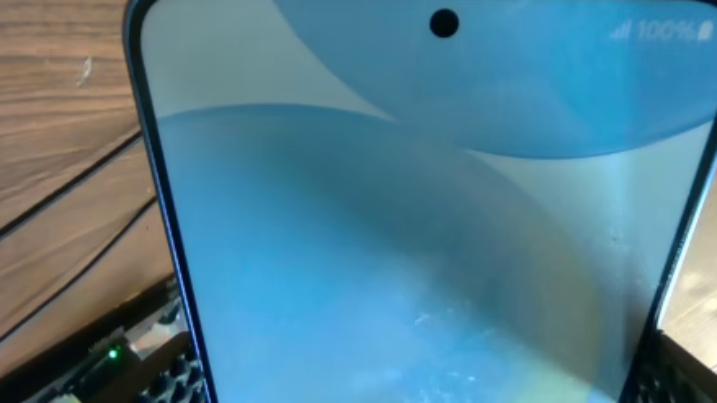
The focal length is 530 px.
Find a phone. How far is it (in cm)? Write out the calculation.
Location: (436, 128)
Endpoints: (164, 216), (694, 216)
Size in the image = 694 - 164 = 530 px
True size ≈ 7.3 cm
Depth = focal length · true size / size in the image = 530 · 7.3 / 530 = 7.3 cm
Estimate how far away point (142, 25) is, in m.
0.061
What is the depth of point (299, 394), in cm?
9.0
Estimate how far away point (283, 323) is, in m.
0.083
